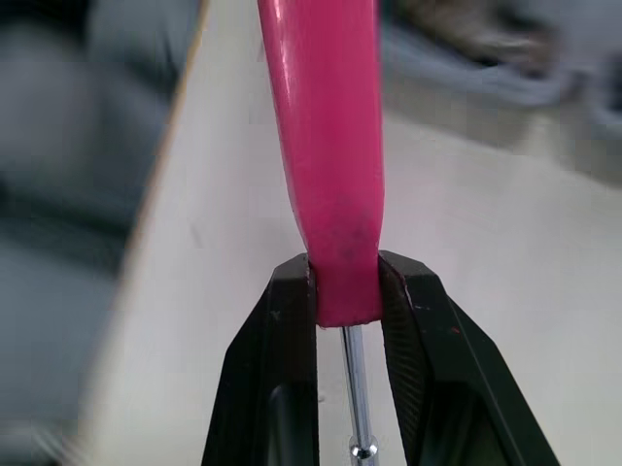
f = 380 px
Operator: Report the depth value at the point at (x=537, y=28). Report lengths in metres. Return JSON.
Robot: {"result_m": 0.151}
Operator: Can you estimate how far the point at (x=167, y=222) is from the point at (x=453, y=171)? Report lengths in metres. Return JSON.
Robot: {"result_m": 0.130}
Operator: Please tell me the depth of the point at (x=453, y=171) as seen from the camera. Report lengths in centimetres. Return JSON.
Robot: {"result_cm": 16.4}
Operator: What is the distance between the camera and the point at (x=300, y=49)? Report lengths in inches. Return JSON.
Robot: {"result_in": 3.0}
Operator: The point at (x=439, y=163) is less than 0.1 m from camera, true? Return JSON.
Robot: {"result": false}
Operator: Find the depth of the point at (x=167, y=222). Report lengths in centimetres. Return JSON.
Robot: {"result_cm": 17.5}
